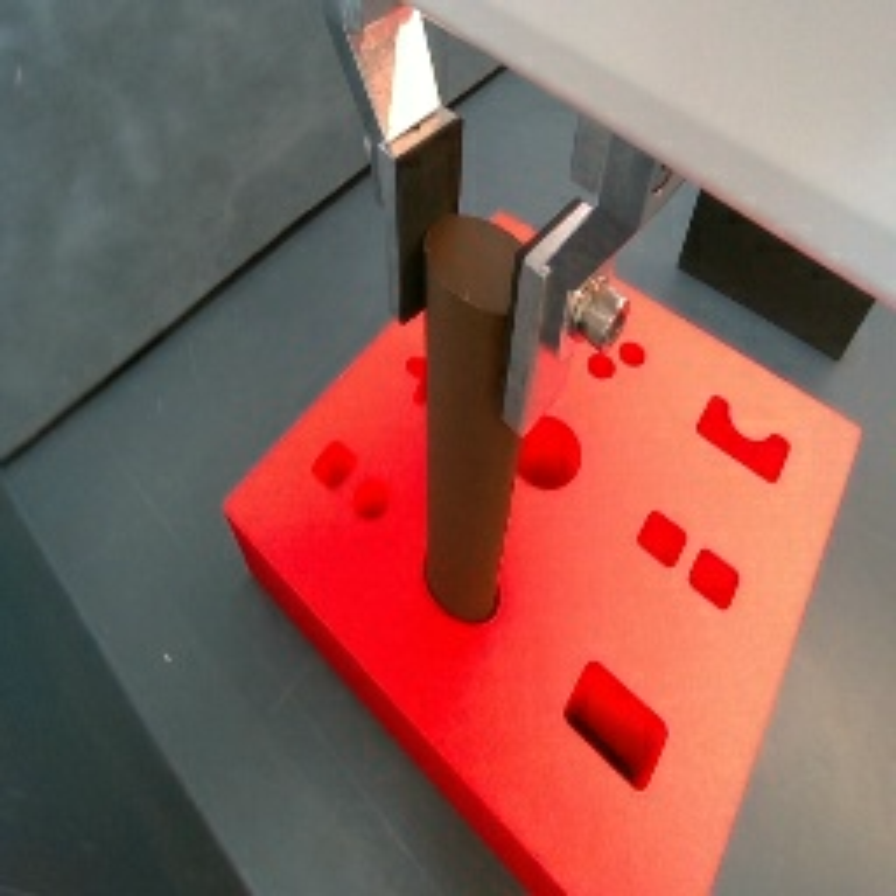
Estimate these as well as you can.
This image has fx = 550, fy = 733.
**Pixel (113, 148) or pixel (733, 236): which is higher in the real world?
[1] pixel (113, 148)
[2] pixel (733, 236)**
1

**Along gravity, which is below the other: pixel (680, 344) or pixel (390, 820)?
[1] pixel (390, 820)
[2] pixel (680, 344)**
1

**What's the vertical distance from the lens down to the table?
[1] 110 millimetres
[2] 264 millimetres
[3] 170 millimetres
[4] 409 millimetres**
2

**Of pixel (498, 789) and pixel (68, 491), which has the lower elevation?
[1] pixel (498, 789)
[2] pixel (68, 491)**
2

